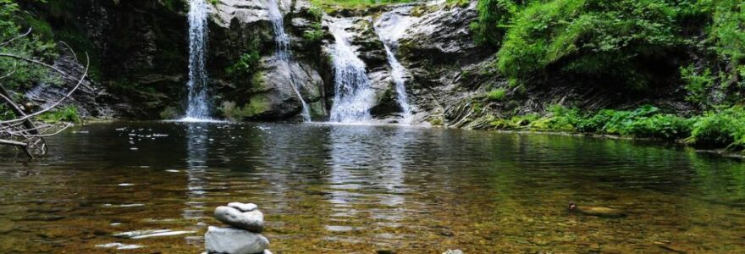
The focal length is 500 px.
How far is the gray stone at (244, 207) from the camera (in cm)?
353.6
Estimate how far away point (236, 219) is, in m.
3.455
